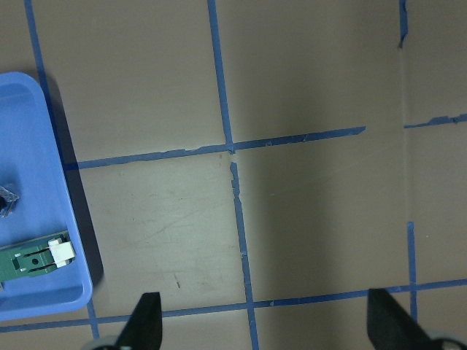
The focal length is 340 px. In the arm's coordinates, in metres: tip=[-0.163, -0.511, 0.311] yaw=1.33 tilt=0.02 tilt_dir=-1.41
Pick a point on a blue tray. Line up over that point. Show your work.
Blue tray: at (31, 170)
Spot straight below the gripper: (250, 189)
Offset right in the picture ≈ -0.309 m
Offset up in the picture ≈ 0.032 m
Picture right, in the arm's axes = (cos(yaw), sin(yaw)) = (cos(1.33), sin(1.33)) = (0.238, 0.971)
Picture up, in the arm's axes = (-sin(yaw), cos(yaw)) = (-0.971, 0.238)
Move = offset right × picture right + offset up × picture up = -0.309 × (0.238, 0.971) + 0.032 × (-0.971, 0.238) = (-0.105, -0.292) m
New position = tip + move = (-0.163, -0.511) + (-0.105, -0.292) = (-0.268, -0.803) m
Distance to move = √((-0.105)² + (-0.292)²) = 0.310 m
Lined up already (within 0.02 m)? 0.310 ≥ 0.02, so no
